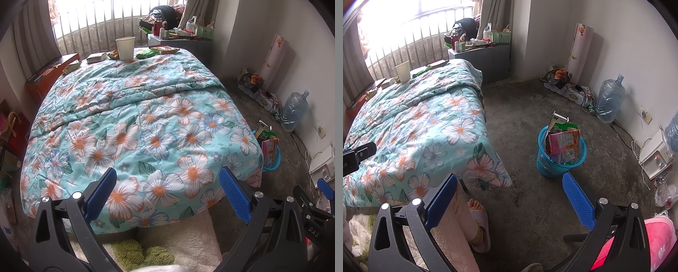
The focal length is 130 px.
Depth to the blue plastic basket at x=561, y=165, please. I need it in m.
=> The image puts the blue plastic basket at x=561, y=165 at a depth of 0.514 metres.
Give the depth of the grey bedside cabinet at x=486, y=59 relative to the camera. I need it in m.
=> The grey bedside cabinet at x=486, y=59 appears at a camera distance of 1.090 metres.
What's the distance from my viewpoint to the point at x=443, y=51, in m?
=> Relative to the camera, the point at x=443, y=51 sits at a depth of 1.766 metres.
